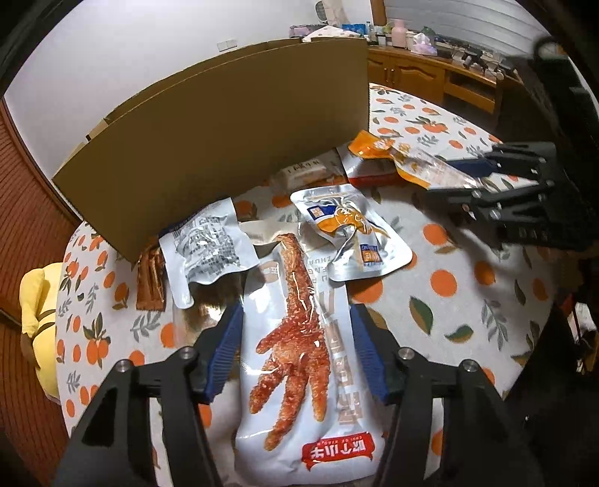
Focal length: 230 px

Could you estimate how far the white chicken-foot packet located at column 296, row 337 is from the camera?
0.109 metres
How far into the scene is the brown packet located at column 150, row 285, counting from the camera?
0.153 metres
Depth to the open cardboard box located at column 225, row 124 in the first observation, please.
0.153 metres
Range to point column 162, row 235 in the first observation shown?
0.157 metres
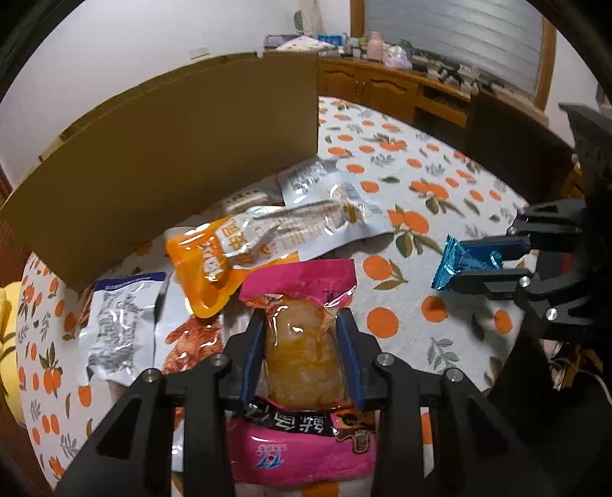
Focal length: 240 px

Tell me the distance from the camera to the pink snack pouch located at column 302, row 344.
0.095 metres
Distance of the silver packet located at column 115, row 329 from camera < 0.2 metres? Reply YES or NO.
YES
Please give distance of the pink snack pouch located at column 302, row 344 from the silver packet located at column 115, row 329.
0.109 metres
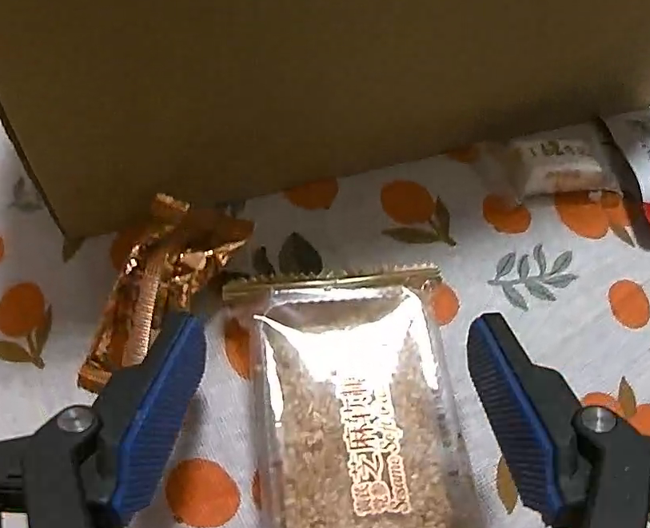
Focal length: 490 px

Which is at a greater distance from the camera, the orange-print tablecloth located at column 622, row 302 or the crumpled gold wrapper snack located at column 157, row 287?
the orange-print tablecloth
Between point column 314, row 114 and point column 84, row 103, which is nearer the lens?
point column 84, row 103
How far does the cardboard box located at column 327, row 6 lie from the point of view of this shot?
0.115 metres
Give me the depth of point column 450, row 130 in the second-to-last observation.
1.060 metres
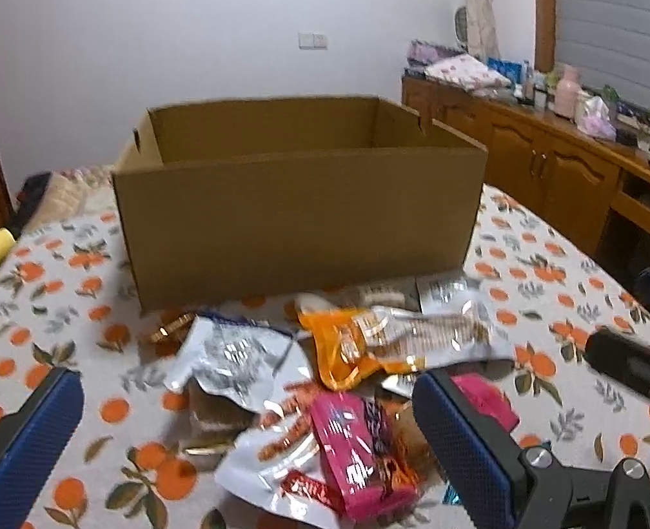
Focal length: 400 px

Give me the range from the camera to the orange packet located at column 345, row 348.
0.245 metres
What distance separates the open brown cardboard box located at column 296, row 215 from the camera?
0.289 metres
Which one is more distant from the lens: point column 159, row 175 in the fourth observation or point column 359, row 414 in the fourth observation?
point column 159, row 175 in the fourth observation
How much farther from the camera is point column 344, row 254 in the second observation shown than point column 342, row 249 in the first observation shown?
0.029 metres
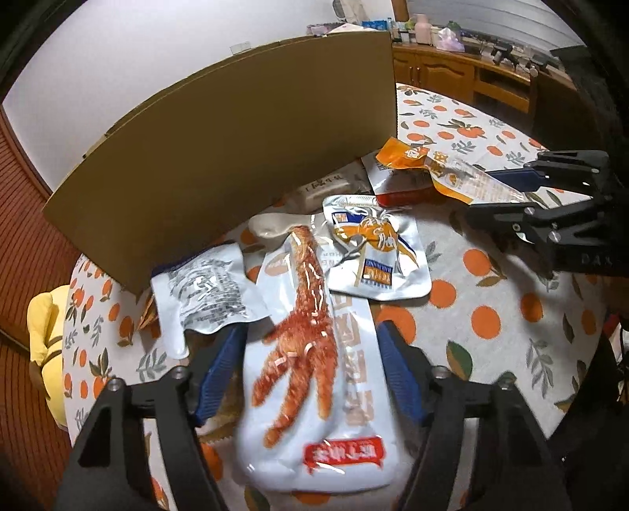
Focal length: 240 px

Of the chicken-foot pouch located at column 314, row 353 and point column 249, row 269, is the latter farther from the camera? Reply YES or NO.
YES
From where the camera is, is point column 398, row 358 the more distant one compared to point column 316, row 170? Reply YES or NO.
NO
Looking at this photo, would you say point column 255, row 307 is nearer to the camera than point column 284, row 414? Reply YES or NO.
NO
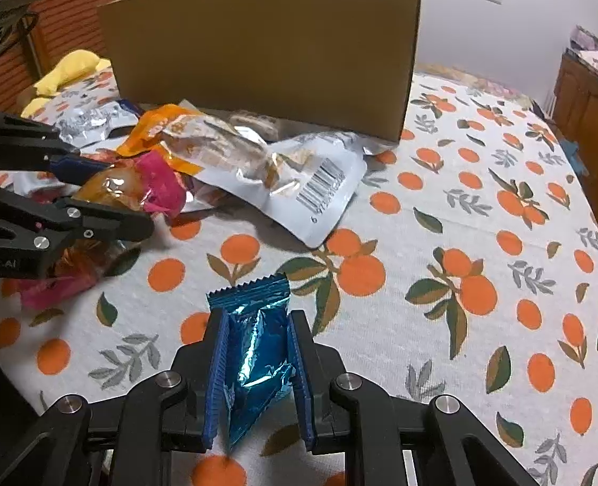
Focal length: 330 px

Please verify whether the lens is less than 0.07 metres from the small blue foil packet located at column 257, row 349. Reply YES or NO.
NO
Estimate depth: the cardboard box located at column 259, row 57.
0.227 metres
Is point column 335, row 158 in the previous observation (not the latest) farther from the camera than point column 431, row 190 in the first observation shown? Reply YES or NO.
YES
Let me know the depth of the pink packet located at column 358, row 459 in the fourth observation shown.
0.183 metres
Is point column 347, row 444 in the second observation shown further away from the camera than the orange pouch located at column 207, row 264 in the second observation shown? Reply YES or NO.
NO
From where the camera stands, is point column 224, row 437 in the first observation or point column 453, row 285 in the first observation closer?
point column 224, row 437 in the first observation
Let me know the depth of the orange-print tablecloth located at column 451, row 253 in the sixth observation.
0.171 metres
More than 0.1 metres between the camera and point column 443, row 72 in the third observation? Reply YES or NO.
YES
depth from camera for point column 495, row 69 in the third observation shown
0.158 metres
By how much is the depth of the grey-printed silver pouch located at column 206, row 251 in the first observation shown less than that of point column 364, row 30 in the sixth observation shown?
0.054 metres
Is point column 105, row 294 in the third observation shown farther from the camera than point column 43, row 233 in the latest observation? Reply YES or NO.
YES
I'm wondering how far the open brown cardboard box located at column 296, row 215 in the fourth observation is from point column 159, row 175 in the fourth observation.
0.103 metres
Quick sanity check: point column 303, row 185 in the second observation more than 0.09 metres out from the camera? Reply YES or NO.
YES
